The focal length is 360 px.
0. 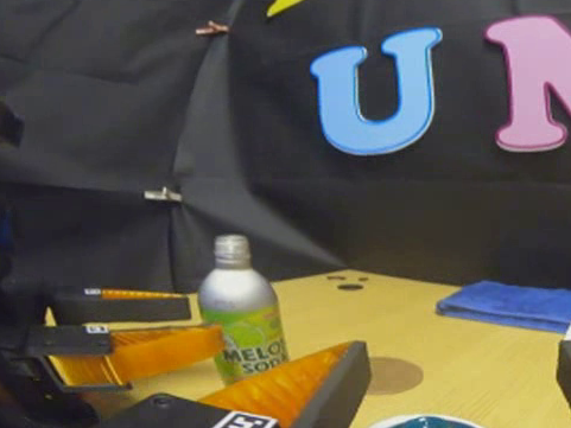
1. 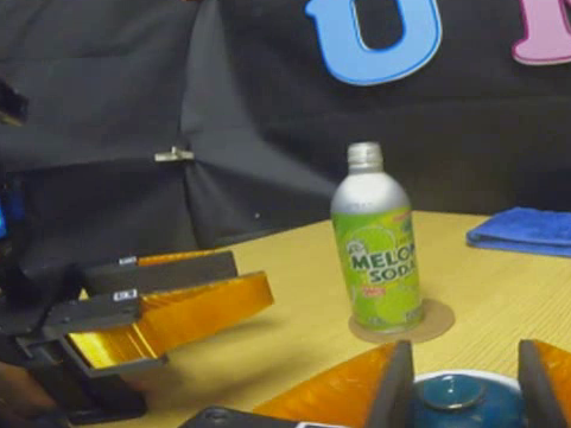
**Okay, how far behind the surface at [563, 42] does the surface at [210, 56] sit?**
Roughly 480 millimeters farther from the camera.

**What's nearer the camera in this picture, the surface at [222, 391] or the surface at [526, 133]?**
The surface at [222, 391] is in front.

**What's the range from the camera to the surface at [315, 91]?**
It's roughly 797 millimeters from the lens.

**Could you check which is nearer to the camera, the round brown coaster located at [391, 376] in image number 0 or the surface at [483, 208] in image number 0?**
The round brown coaster located at [391, 376] in image number 0 is closer.

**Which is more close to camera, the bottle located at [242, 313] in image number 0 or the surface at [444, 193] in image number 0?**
The bottle located at [242, 313] in image number 0 sits closer.

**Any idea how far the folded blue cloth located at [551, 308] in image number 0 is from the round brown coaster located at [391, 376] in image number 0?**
roughly 273 millimeters

